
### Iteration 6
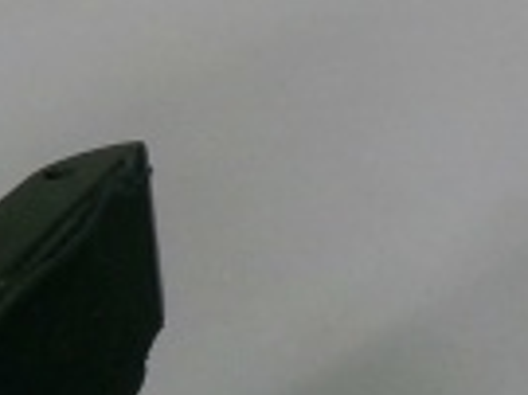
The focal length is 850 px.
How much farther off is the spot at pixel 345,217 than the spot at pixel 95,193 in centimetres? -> 7.4 centimeters
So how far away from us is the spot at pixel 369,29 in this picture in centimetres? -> 18.5 centimeters

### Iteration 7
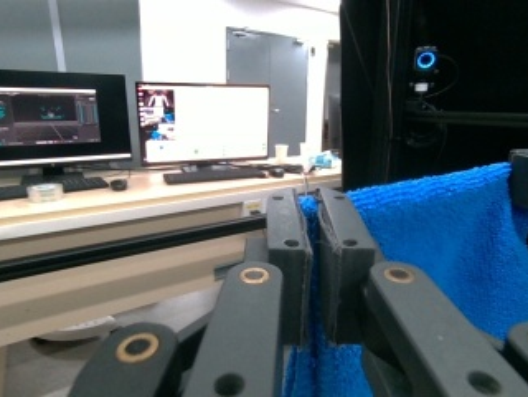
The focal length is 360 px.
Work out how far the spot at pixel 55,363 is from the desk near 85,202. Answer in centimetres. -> 76.5 centimeters
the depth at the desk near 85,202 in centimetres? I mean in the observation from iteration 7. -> 116.6 centimeters
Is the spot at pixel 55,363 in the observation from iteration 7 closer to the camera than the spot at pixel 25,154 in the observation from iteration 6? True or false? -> false
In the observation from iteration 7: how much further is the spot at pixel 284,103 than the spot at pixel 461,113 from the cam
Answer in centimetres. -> 375.7 centimeters
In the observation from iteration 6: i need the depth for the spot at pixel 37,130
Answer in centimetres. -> 17.5 centimeters
